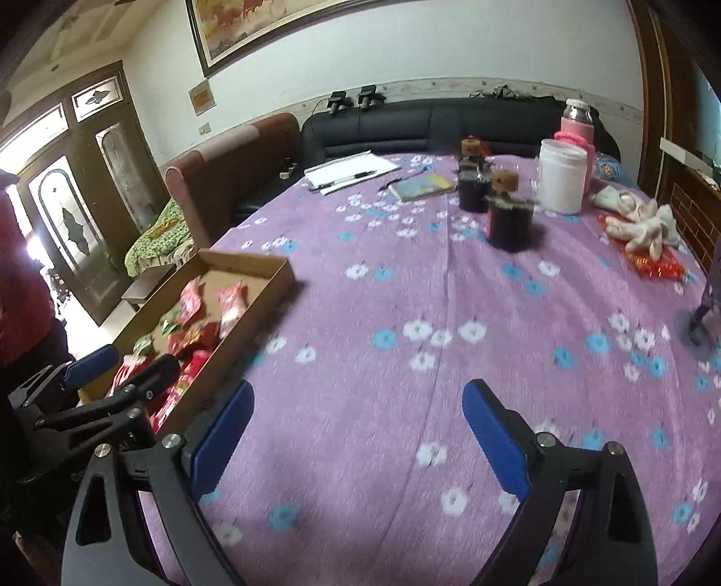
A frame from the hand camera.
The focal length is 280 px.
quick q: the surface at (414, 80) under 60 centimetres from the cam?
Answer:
No
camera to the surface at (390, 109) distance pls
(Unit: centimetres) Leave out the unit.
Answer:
125
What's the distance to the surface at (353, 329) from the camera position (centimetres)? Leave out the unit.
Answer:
27
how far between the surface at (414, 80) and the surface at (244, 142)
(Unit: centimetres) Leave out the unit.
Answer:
106
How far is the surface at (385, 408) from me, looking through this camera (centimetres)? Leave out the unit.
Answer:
20
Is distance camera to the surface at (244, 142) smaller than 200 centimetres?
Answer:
Yes
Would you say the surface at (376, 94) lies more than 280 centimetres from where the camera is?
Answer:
No
